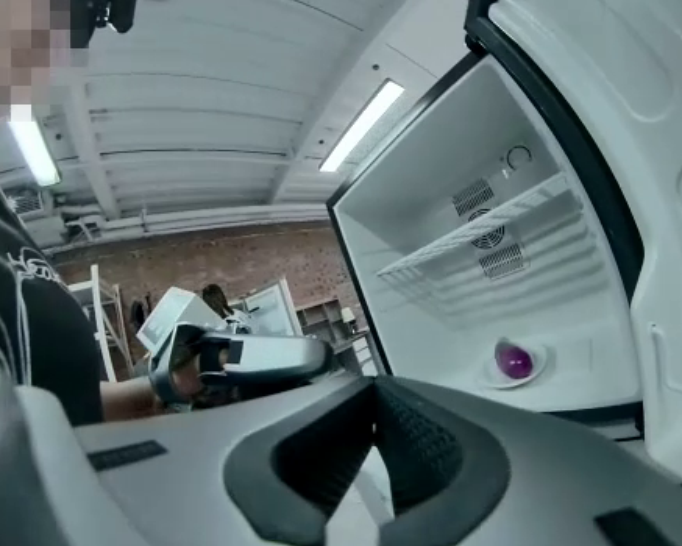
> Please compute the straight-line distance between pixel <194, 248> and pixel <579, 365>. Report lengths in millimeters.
The distance separating pixel <194, 248> and pixel <579, 365> is roughly 3291 millimeters.
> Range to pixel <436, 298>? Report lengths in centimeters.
The range from the camera to pixel <436, 298> is 53 centimeters.
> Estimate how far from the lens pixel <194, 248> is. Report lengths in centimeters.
The camera is separated from pixel <194, 248> by 271 centimeters.
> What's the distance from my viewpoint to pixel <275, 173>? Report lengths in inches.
Looking through the camera, pixel <275, 173> is about 113 inches away.
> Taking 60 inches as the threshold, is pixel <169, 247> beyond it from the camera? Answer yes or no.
Yes
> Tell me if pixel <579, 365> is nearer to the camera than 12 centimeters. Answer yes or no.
No
